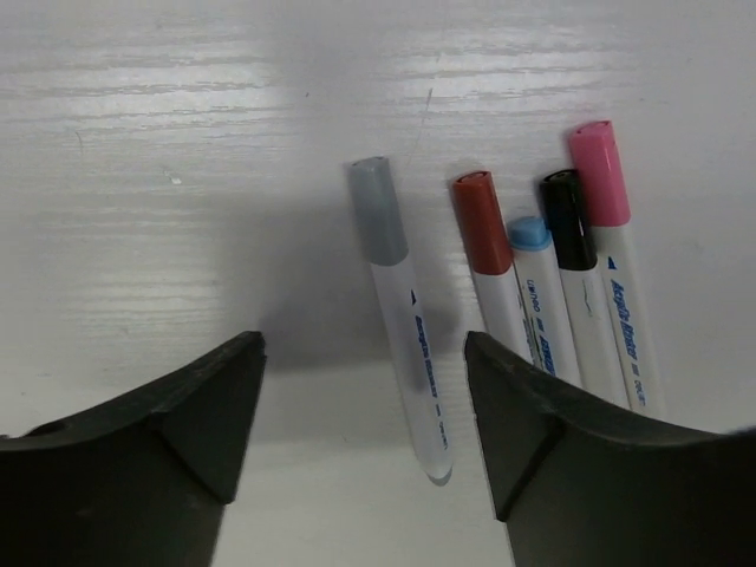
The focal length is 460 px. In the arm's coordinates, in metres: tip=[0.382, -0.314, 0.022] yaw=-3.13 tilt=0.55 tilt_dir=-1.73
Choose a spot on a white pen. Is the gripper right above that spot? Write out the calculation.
White pen: pixel (603, 377)
Where the gripper would land: (361, 330)
Error right in the image ≈ 0.086 m
Error up in the image ≈ -0.020 m
Image right, in the arm's axes = (cos(yaw), sin(yaw)) = (cos(-3.13), sin(-3.13)) = (-1.000, -0.012)
Image up, in the arm's axes = (-sin(yaw), cos(yaw)) = (0.012, -1.000)
Move = error right × image right + error up × image up = 0.086 × (-1.000, -0.012) + (-0.020) × (0.012, -1.000) = (-0.086, 0.019) m
New position = tip + move = (0.382, -0.314) + (-0.086, 0.019) = (0.296, -0.295) m
Length of the move = √((-0.086)² + 0.019²) = 0.088 m
Lined up (within 0.02 m)? 0.088 ≥ 0.02, so no
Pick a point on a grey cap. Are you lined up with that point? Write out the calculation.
Grey cap: pixel (371, 186)
Where the gripper would land: (361, 330)
Error right in the image ≈ 0.004 m
Error up in the image ≈ 0.049 m
Image right, in the arm's axes = (cos(yaw), sin(yaw)) = (cos(-3.13), sin(-3.13)) = (-1.000, -0.012)
Image up, in the arm's axes = (-sin(yaw), cos(yaw)) = (0.012, -1.000)
Move = error right × image right + error up × image up = 0.004 × (-1.000, -0.012) + 0.049 × (0.012, -1.000) = (-0.003, -0.049) m
New position = tip + move = (0.382, -0.314) + (-0.003, -0.049) = (0.379, -0.363) m
Length of the move = √((-0.003)² + (-0.049)²) = 0.049 m
Lined up (within 0.02 m)? 0.049 ≥ 0.02, so no
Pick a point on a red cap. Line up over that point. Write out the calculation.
Red cap: pixel (489, 253)
Where the gripper would land: (361, 330)
Error right in the image ≈ 0.039 m
Error up in the image ≈ 0.028 m
Image right, in the arm's axes = (cos(yaw), sin(yaw)) = (cos(-3.13), sin(-3.13)) = (-1.000, -0.012)
Image up, in the arm's axes = (-sin(yaw), cos(yaw)) = (0.012, -1.000)
Move = error right × image right + error up × image up = 0.039 × (-1.000, -0.012) + 0.028 × (0.012, -1.000) = (-0.039, -0.028) m
New position = tip + move = (0.382, -0.314) + (-0.039, -0.028) = (0.343, -0.342) m
Length of the move = √((-0.039)² + (-0.028)²) = 0.048 m
Lined up to begin with (within 0.02 m)? 0.048 ≥ 0.02, so no
